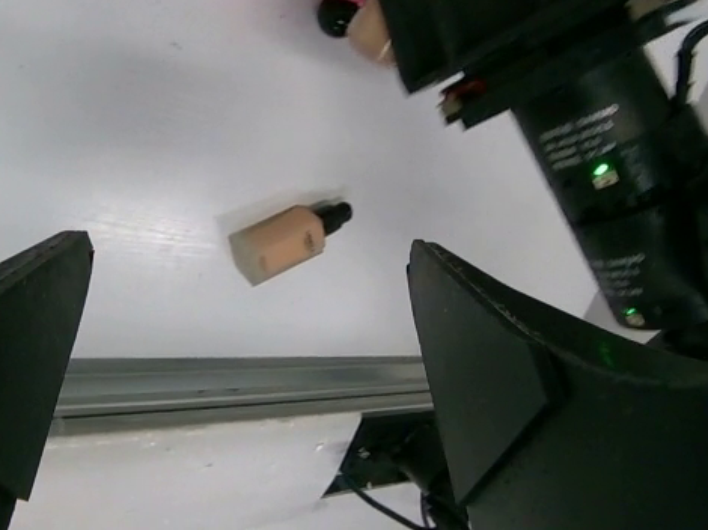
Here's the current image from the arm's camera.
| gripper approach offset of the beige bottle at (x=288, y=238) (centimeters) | 17.1 |
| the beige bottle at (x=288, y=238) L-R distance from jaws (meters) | right 0.019 |
